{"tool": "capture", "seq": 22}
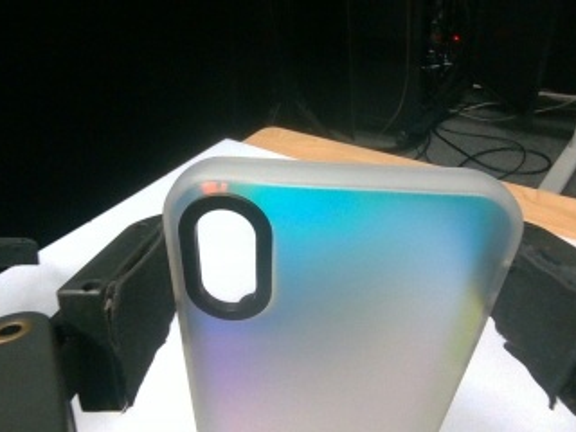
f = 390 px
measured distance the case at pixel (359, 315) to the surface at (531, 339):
3.4 cm
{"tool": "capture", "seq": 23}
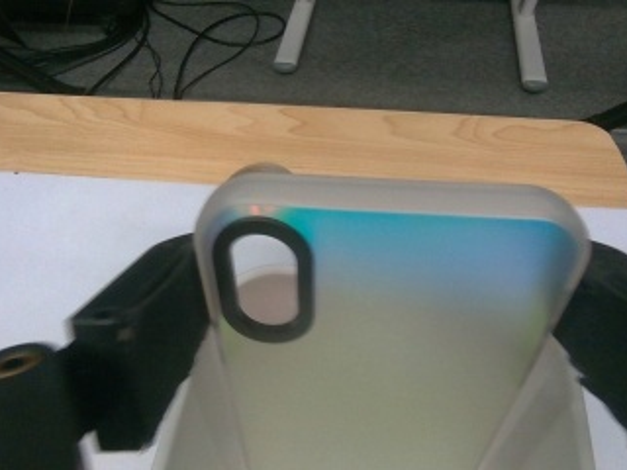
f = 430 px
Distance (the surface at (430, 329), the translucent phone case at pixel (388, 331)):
0.8 cm
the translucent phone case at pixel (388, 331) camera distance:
8.5 cm
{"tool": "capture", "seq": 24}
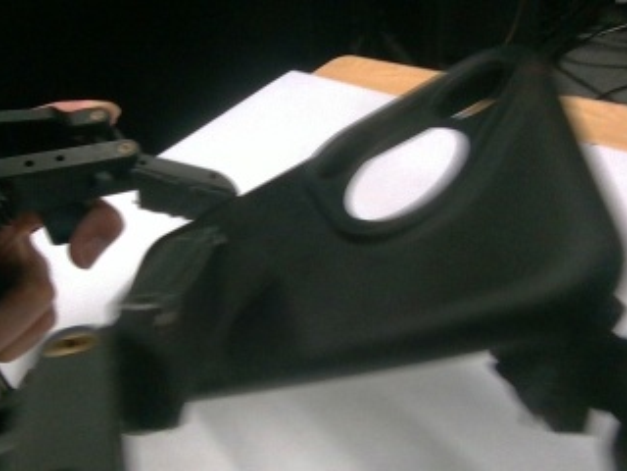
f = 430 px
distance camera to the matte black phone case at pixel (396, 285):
6.1 cm
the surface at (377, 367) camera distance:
6.1 cm
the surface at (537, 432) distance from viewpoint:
21.7 cm
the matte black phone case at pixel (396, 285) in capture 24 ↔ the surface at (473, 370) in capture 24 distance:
21.4 cm
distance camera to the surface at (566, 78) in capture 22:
177.9 cm
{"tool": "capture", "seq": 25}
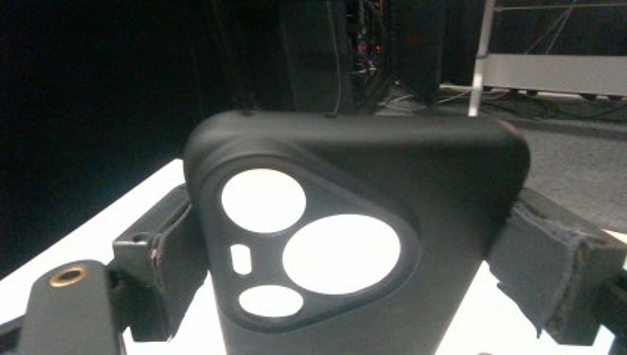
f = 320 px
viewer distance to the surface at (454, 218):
7.8 cm
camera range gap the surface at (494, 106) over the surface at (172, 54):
54.2 cm
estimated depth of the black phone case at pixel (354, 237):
7.8 cm
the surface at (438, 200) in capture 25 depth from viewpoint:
7.5 cm
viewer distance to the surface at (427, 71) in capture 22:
161.0 cm
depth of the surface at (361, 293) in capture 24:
6.6 cm
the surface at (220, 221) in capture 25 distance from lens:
7.4 cm
